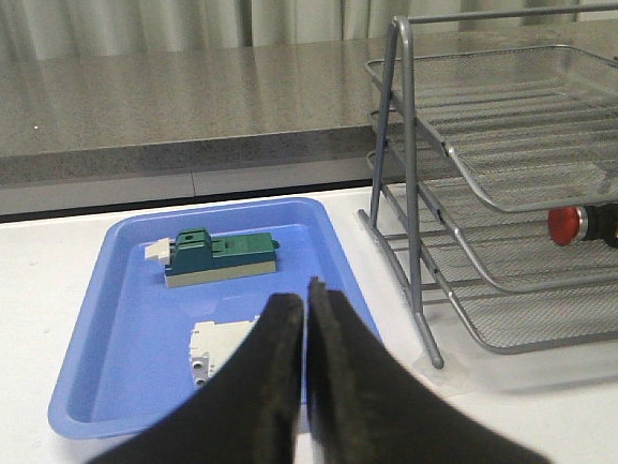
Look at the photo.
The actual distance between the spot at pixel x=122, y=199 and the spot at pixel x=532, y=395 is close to 56.5 cm.
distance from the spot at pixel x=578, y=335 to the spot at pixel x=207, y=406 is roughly 41.7 cm
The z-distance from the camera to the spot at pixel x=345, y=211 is 70.8 cm.
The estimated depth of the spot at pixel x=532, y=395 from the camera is 43.3 cm.
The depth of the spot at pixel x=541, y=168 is 43.9 cm.
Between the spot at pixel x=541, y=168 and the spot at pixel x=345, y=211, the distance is 30.6 cm.
